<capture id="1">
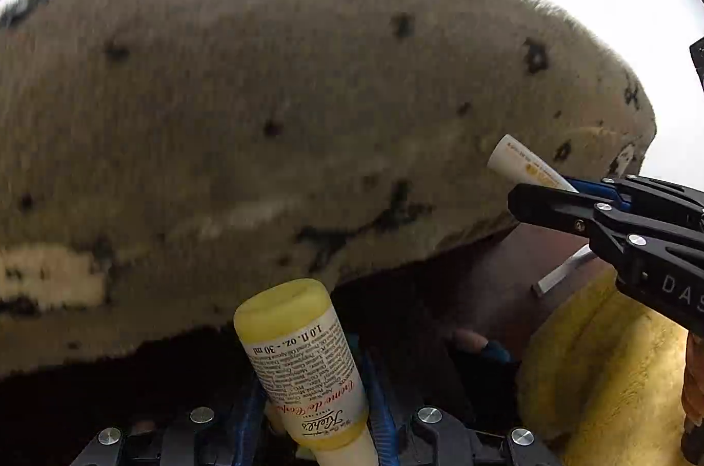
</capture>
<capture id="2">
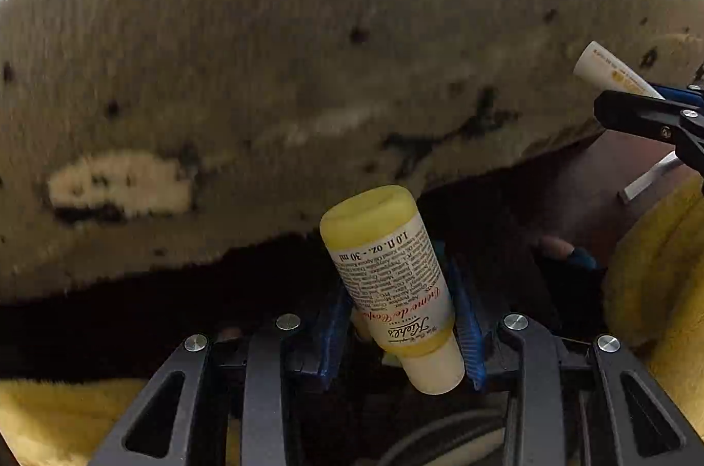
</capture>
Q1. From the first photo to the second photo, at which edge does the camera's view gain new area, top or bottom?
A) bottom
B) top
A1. A

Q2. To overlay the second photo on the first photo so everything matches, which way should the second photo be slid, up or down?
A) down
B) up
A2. A

